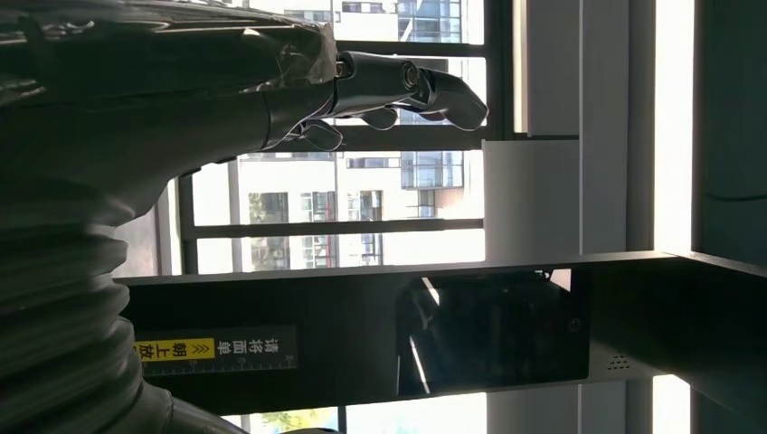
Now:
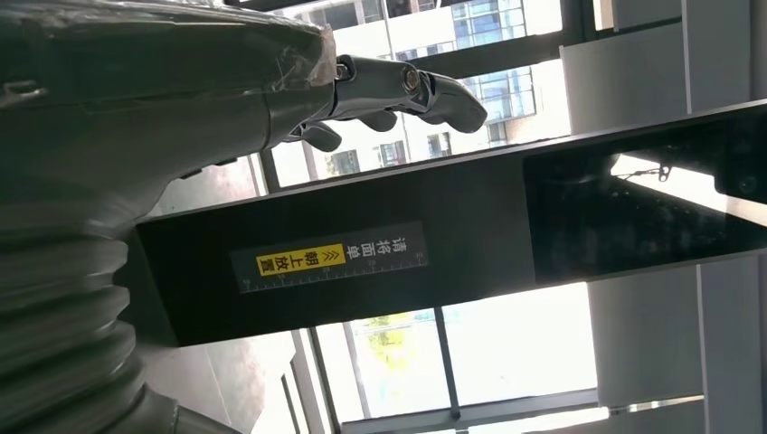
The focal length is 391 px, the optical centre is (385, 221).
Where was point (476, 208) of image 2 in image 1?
[348, 319]
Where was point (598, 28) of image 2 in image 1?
[516, 131]
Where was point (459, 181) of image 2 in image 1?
[336, 292]
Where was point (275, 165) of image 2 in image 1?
[194, 202]
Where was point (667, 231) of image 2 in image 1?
[512, 357]
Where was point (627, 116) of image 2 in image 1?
[532, 210]
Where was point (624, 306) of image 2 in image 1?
hidden
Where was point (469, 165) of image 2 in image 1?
[347, 280]
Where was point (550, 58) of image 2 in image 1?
[474, 147]
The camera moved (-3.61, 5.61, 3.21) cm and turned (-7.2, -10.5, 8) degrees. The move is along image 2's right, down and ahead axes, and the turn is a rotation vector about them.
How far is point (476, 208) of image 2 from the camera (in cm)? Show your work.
In image 1: (348, 319)
Lens distortion: small
Without the rotation = (348, 319) rotated by (7.2, 10.5, -8) degrees = (430, 267)
Parallax in y = 267 - 208 = 59 px
Pixels from centre = 267 - 221 = 46 px
Depth = (focal length * move down - pixels from centre * move ahead) / parallax = (391 * 5.61 - 46 * 3.21) / 59 = (2193.51 - 147.66) / 59 = 2045.85 / 59 = 34.7 cm
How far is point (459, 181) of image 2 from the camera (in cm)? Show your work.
In image 1: (336, 292)
Lens distortion: small
Without the rotation = (336, 292) rotated by (7.2, 10.5, -8) degrees = (415, 243)
Parallax in y = 243 - 181 = 62 px
Pixels from centre = 243 - 221 = 22 px
Depth = (focal length * move down - pixels from centre * move ahead) / parallax = (391 * 5.61 - 22 * 3.21) / 62 = (2193.51 - 70.62) / 62 = 2122.89 / 62 = 34.2 cm
